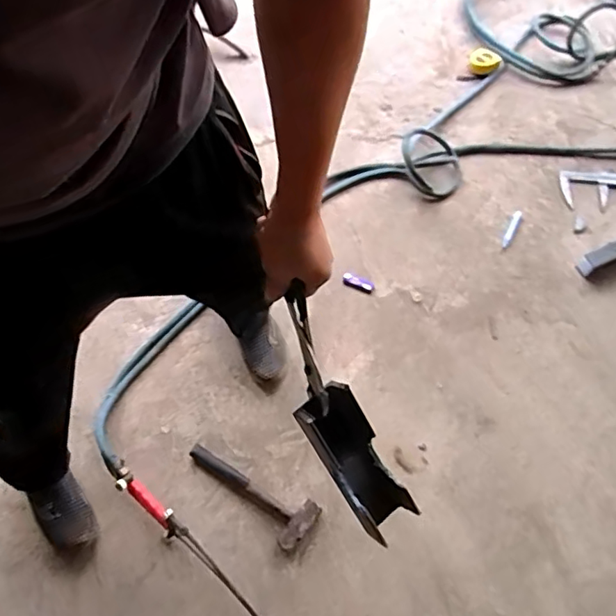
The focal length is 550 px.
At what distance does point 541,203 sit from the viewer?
1.540m

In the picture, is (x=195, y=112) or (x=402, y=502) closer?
(x=195, y=112)

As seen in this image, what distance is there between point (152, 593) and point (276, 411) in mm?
446

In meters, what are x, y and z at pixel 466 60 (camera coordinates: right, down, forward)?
(0.491, -0.769, 1.712)

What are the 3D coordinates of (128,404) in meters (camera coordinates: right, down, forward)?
(-0.421, 0.225, 1.292)

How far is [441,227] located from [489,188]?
21.2 centimetres

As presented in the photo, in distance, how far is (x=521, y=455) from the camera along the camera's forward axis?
50.20 inches

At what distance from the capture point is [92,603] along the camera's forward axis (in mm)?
1110

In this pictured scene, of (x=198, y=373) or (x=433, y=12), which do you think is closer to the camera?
(x=198, y=373)

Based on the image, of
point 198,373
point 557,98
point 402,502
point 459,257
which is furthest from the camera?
point 557,98

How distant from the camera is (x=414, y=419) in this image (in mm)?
1302

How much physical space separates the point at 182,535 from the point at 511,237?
1.095 metres

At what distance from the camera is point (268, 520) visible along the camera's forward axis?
46.51 inches

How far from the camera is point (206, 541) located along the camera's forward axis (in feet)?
3.822

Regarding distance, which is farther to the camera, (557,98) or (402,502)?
(557,98)

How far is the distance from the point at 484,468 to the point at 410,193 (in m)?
0.747

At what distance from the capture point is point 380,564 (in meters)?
1.172

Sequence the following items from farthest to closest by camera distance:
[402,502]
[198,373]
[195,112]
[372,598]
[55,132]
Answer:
[198,373]
[372,598]
[402,502]
[195,112]
[55,132]

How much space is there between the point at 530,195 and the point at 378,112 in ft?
1.637

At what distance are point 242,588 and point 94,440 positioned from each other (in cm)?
45.0

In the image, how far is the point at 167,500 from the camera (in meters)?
1.205

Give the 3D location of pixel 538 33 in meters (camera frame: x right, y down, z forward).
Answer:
(0.731, -0.873, 1.751)

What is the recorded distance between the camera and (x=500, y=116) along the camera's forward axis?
65.00 inches
